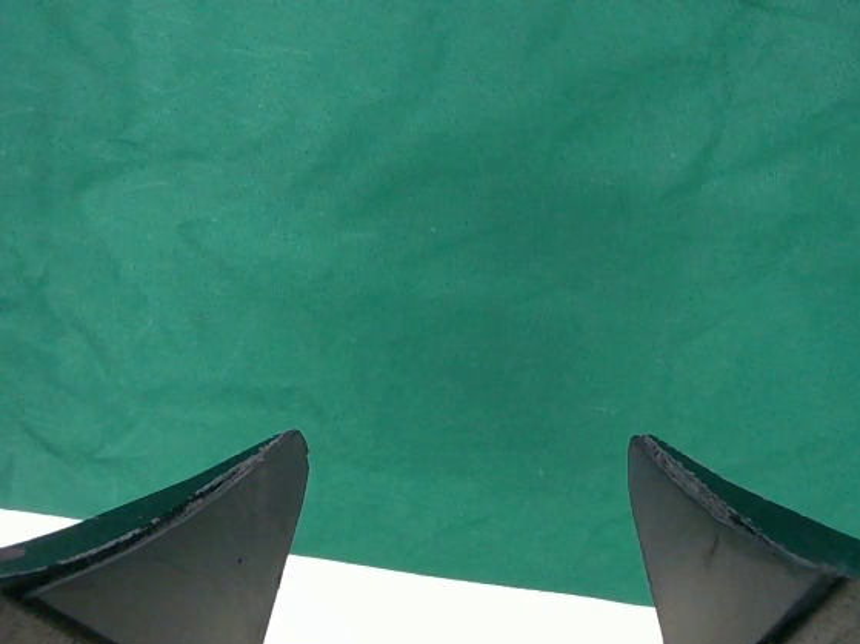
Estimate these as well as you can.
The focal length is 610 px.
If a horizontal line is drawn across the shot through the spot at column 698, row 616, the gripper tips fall above it.
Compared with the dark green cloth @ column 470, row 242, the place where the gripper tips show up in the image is lower.
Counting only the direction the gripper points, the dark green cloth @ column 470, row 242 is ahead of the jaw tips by 5.2 inches.
